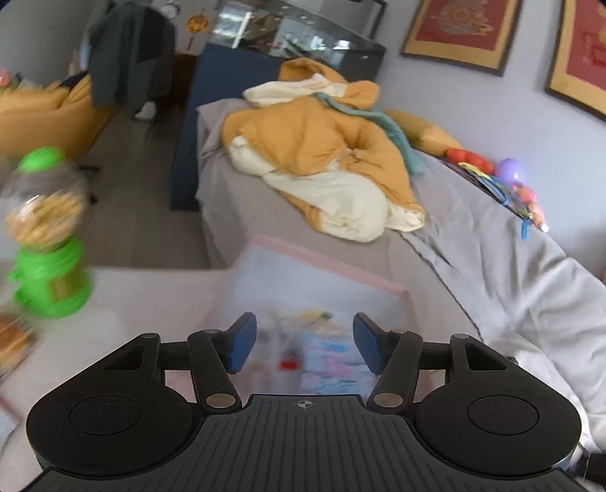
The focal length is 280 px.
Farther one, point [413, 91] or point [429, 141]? point [413, 91]
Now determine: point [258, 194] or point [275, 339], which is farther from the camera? point [258, 194]
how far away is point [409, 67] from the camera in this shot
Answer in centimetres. 124.9
